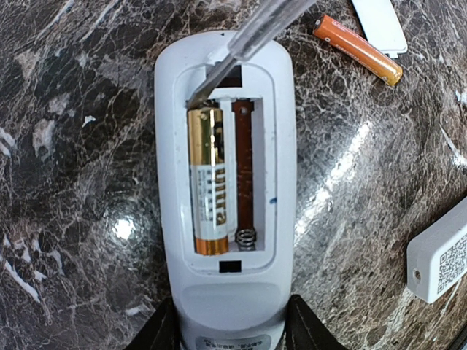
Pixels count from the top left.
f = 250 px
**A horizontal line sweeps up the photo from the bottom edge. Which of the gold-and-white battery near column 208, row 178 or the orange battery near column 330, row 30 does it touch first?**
The gold-and-white battery.

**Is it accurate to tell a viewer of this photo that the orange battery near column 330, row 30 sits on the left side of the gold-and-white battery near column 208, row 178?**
No.

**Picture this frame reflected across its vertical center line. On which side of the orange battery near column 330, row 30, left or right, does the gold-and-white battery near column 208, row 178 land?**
Right.

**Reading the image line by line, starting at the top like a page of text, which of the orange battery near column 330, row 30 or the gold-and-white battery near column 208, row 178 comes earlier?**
The orange battery.

